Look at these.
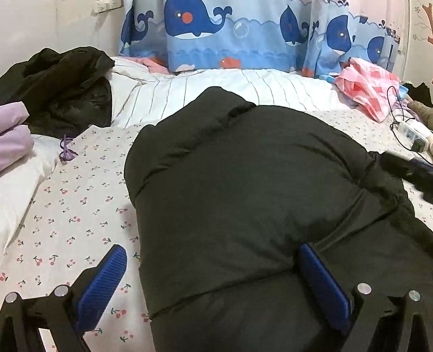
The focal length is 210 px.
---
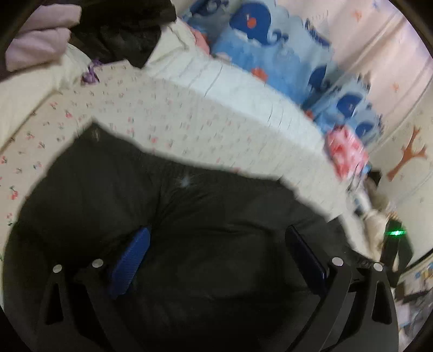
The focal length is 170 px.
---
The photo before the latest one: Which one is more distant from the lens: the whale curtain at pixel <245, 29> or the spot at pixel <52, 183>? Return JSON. {"value": "whale curtain at pixel <245, 29>"}
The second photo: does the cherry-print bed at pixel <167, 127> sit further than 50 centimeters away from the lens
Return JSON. {"value": false}
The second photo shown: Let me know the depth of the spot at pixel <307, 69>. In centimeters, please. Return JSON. {"value_cm": 64.2}
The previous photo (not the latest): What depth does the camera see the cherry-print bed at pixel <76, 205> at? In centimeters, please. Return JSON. {"value_cm": 27.2}
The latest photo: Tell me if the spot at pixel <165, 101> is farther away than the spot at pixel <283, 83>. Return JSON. {"value": false}
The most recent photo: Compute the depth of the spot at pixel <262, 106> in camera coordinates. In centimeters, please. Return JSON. {"value_cm": 52.8}
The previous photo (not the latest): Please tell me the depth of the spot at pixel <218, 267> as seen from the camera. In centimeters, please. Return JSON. {"value_cm": 11.3}
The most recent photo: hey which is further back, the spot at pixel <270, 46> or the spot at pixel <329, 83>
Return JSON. {"value": "spot at pixel <329, 83>"}
